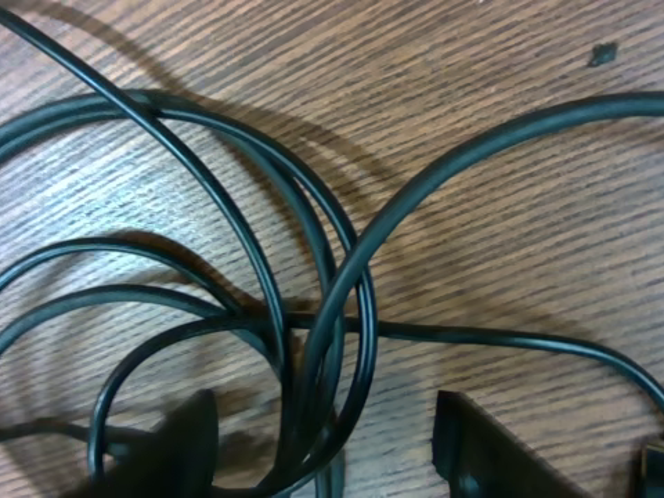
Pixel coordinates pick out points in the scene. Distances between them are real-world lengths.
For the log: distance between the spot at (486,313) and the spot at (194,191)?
0.075 m
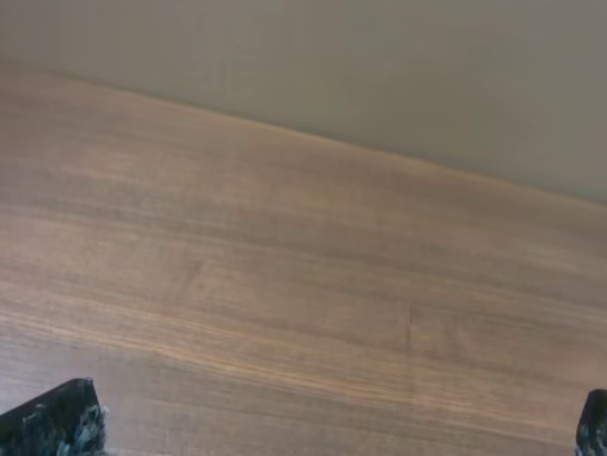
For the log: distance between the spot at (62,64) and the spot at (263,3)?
0.260 m
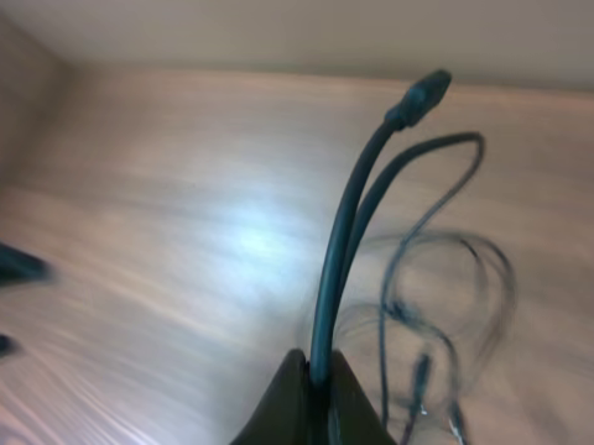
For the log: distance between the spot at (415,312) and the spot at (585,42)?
0.308 m
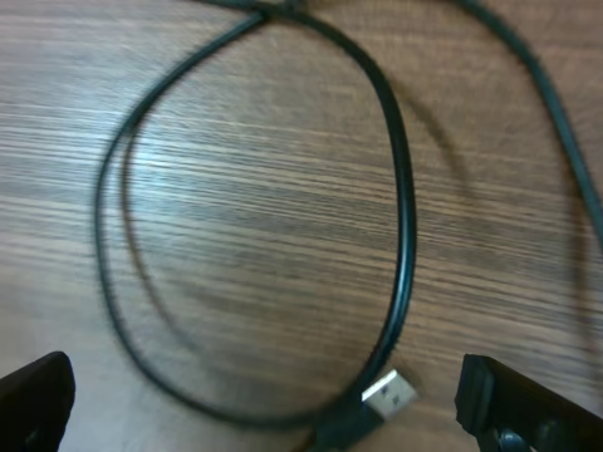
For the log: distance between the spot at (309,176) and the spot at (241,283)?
0.040 m
